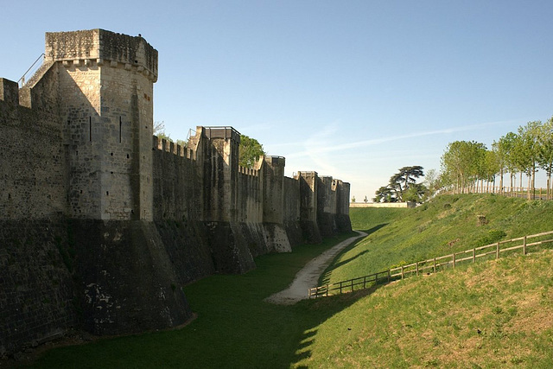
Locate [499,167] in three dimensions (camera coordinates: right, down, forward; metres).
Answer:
(35.13, -2.72, 73.12)

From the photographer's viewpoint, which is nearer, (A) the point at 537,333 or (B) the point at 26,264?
(A) the point at 537,333

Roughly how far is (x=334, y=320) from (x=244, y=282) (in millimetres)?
12294

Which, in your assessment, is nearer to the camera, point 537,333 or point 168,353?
point 537,333

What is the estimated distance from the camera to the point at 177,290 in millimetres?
23234

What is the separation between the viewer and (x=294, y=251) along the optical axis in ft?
204

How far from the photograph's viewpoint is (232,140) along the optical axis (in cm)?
4203

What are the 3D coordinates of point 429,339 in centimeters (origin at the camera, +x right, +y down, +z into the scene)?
(576, 581, 1747)

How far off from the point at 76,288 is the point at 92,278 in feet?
2.36

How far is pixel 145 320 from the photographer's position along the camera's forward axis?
20328mm

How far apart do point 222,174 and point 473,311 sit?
2699cm

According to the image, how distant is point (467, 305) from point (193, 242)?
22173 mm

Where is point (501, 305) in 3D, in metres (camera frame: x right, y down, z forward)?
(8.52, 4.58, 17.59)

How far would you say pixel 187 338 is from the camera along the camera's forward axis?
2059 centimetres

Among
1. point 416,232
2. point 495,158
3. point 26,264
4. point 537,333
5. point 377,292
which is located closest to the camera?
point 537,333

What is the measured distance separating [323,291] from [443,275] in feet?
33.9

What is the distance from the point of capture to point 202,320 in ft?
78.2

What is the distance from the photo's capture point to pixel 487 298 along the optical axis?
60.9 feet

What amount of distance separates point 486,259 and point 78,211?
768 inches

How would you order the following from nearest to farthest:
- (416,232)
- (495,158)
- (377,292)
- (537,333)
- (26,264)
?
(537,333) < (26,264) < (377,292) < (416,232) < (495,158)

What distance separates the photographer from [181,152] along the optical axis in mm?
36844

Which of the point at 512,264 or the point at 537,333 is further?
the point at 512,264

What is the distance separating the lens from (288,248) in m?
60.8
